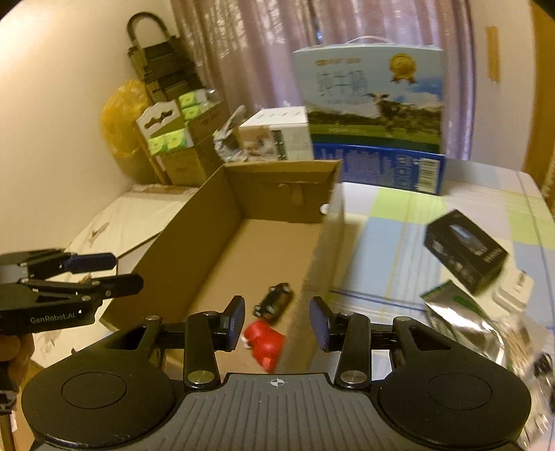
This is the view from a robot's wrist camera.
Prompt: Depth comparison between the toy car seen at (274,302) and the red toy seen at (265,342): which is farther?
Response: toy car

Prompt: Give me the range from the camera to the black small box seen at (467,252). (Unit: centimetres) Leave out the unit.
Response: 29.3

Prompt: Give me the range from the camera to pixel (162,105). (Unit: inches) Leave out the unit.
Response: 52.0

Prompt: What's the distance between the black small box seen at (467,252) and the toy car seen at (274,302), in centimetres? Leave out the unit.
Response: 28.3

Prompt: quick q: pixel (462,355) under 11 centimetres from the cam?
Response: Yes.

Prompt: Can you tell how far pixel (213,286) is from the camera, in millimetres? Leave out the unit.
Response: 412

